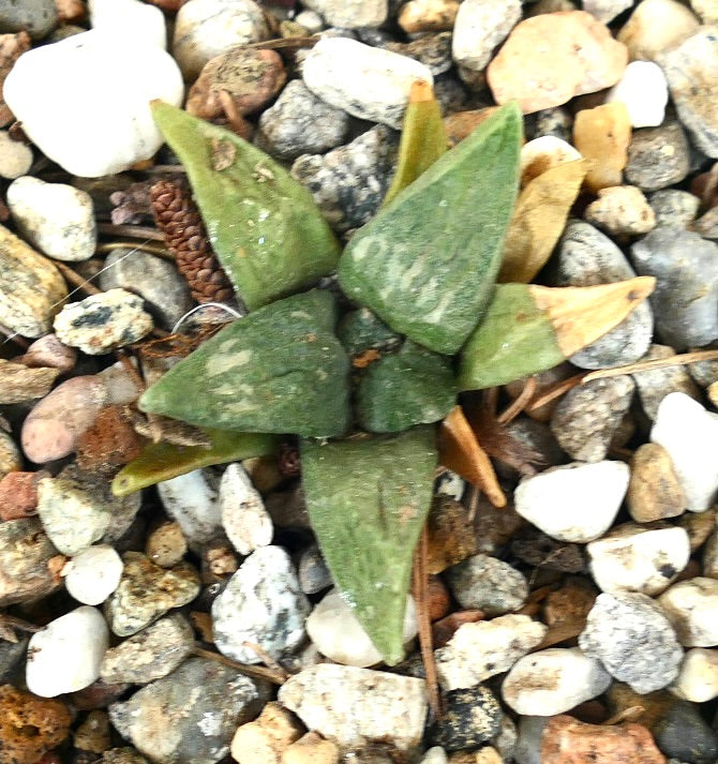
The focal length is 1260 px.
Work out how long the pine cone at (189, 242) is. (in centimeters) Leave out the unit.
1.6
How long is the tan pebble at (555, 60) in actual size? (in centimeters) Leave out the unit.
1.7
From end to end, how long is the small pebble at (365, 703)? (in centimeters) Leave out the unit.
1.7
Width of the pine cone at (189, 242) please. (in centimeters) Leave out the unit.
0.5
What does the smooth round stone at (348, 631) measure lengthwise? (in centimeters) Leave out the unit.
1.3
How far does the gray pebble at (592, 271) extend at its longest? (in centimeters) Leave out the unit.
1.8
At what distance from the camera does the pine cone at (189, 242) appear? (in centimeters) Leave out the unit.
15.3
